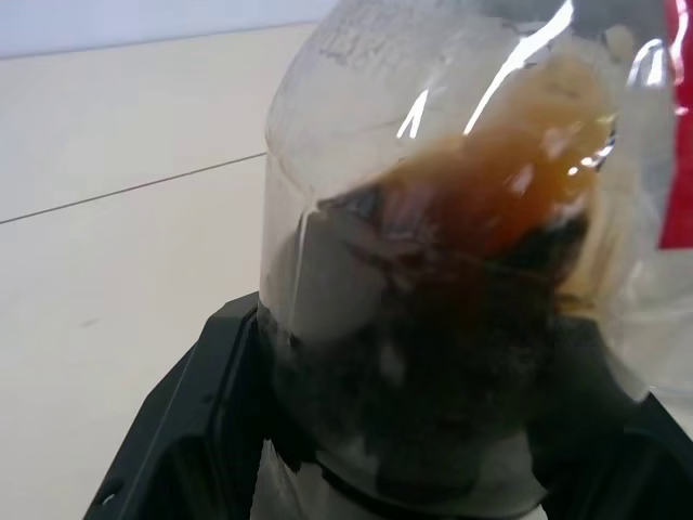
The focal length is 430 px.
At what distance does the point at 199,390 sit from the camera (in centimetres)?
6.4

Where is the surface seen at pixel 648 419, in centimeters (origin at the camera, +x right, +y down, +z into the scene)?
(4.9, 2.6, 6.8)

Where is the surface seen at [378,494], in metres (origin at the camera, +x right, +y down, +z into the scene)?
(0.005, 0.036, 0.065)

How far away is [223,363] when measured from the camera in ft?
0.217

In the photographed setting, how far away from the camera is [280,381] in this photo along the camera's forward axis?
72 mm

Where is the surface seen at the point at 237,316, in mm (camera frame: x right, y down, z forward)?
(-19, 10, 74)

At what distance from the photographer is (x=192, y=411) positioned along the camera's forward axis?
0.204 feet

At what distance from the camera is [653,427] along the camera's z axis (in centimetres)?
6.6

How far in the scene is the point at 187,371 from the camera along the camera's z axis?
0.066 metres

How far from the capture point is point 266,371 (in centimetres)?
7.4

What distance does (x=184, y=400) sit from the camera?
64 millimetres

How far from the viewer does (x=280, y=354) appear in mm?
73
